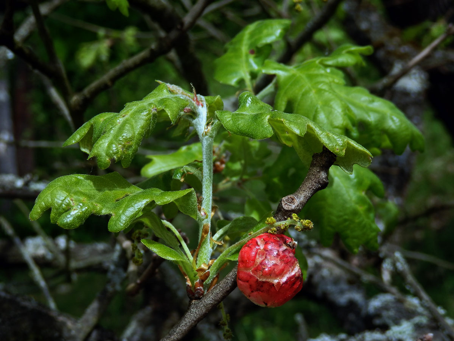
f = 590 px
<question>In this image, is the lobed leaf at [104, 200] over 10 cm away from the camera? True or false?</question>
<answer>True.</answer>
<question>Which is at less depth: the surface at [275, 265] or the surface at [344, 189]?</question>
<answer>The surface at [275, 265] is in front.</answer>
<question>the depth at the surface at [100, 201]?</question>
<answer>I'd say 19.9 cm.</answer>
